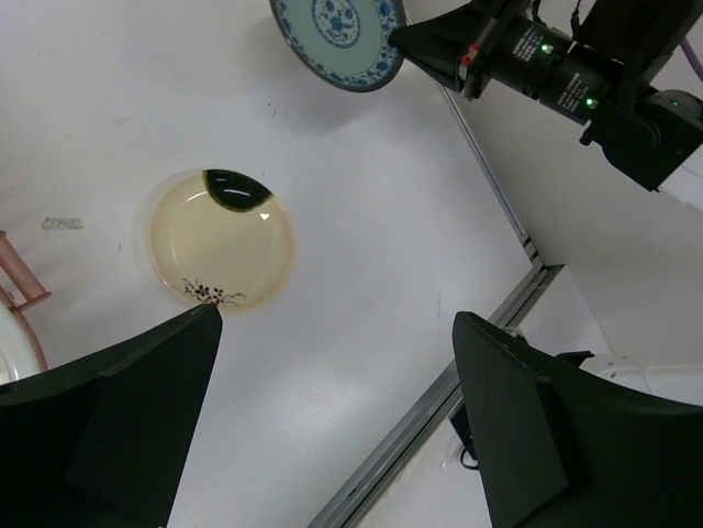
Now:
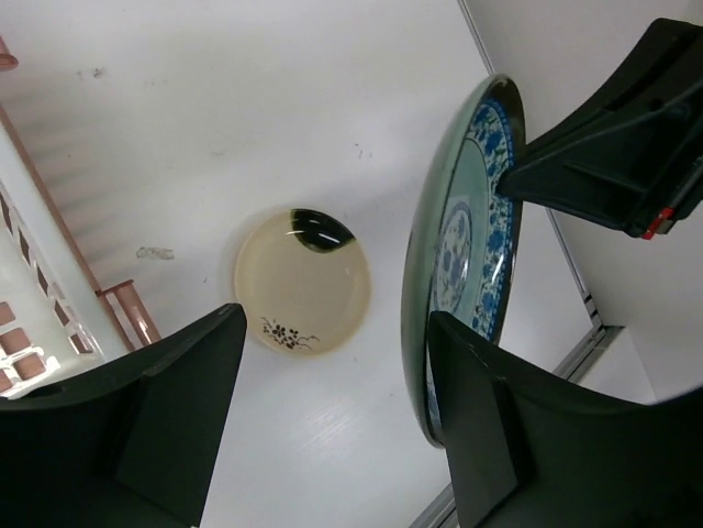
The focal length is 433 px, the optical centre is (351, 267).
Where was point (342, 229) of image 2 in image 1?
[258, 187]
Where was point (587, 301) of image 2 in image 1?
[526, 244]
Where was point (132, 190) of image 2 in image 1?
[30, 163]
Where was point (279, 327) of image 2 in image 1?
[202, 287]
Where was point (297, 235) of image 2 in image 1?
[212, 196]
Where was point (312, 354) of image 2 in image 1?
[239, 311]
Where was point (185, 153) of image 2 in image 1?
[84, 122]
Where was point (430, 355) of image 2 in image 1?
on the gripper
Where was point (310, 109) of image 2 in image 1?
[216, 71]
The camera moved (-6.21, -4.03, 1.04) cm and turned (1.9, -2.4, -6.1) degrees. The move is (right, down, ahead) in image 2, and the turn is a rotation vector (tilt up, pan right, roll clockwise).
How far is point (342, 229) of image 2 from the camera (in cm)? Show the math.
In image 1: (258, 187)
Lens distortion: small
With the camera's turn undone = (258, 187) rotated by (-1.9, 2.4, 6.1) degrees = (285, 194)
Shift in x = 285 - 342 = -57 px
Pixels from centre = 285 - 351 = -66 px
Depth = (focal length * move right - pixels from centre * move ahead) / shift = (433 * (-6.21) - (-66) * 1.04) / (-57) = (-2688.93 - (-68.64)) / (-57) = -2620.29 / (-57) = 46.0 cm
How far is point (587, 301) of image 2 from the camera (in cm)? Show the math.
In image 1: (526, 244)
Lens distortion: small
With the camera's turn undone = (526, 244) rotated by (-1.9, 2.4, 6.1) degrees = (548, 278)
Shift in x = 548 - 587 = -39 px
Pixels from centre = 548 - 351 = 197 px
Depth = (focal length * move right - pixels from centre * move ahead) / shift = (433 * (-6.21) - 197 * 1.04) / (-39) = (-2688.93 - 204.88) / (-39) = -2893.81 / (-39) = 74.2 cm
